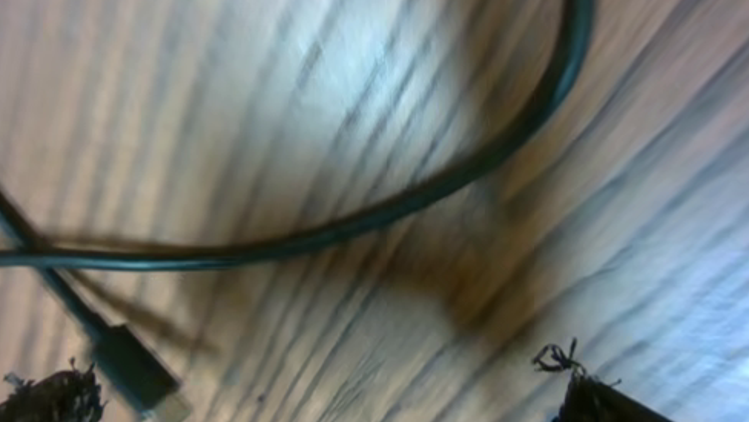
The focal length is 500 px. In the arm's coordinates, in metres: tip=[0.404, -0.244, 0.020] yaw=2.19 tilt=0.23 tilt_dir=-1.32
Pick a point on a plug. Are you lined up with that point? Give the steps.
Plug: at (148, 387)
Spot straight below the gripper: (355, 331)
Offset right in the image ≈ -0.050 m
Offset up in the image ≈ -0.016 m
Image right, in the arm's axes = (cos(yaw), sin(yaw)) = (cos(2.19), sin(2.19)) = (-0.580, 0.814)
Image up, in the arm's axes = (-sin(yaw), cos(yaw)) = (-0.814, -0.580)
Move = offset right × image right + offset up × image up = -0.050 × (-0.580, 0.814) + (-0.016) × (-0.814, -0.580) = (0.042, -0.031) m
New position = tip + move = (0.404, -0.244) + (0.042, -0.031) = (0.446, -0.275) m
Length of the move = √(0.042² + (-0.031)²) = 0.052 m
Lined up (within 0.02 m)? 0.052 ≥ 0.02, so no
